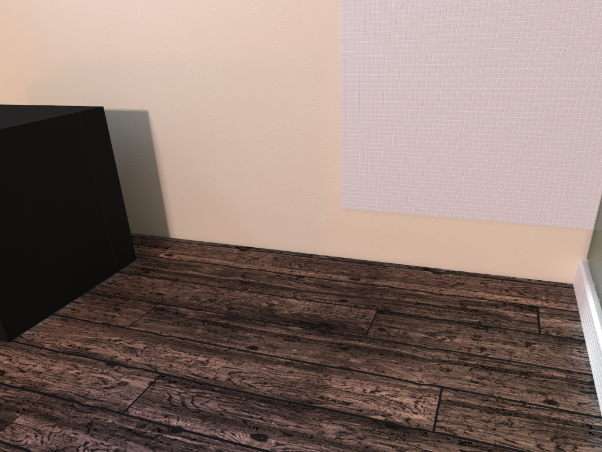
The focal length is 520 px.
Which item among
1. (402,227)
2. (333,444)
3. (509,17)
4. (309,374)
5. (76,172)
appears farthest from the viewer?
(402,227)

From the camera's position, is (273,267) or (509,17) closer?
(509,17)

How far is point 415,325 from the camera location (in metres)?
2.01

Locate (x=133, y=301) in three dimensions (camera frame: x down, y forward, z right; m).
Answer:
(0.24, 2.26, -0.73)

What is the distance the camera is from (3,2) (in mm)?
2646

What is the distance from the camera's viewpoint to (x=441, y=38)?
2029 mm

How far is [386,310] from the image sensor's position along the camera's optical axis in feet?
6.96

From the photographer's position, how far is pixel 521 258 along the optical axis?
2293mm

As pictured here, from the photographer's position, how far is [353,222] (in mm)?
2497

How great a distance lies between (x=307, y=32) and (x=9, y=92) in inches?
69.9

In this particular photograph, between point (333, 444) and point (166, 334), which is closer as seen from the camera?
point (333, 444)

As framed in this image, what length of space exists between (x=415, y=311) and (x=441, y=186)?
22.3 inches

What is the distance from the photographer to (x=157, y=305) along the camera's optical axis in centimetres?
223

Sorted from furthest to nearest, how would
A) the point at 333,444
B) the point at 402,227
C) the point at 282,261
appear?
the point at 282,261 > the point at 402,227 > the point at 333,444

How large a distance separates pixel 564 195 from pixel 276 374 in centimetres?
136

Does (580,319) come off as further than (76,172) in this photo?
No

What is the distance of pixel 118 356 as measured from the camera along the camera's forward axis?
74.4 inches

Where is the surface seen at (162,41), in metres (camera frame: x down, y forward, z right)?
(-0.96, 2.44, -0.65)

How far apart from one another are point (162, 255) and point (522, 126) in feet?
5.91

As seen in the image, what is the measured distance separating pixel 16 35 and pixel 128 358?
191 centimetres

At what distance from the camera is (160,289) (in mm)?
2361

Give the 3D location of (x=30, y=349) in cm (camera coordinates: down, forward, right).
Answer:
(39, 195, -101)

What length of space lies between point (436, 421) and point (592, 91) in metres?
1.34
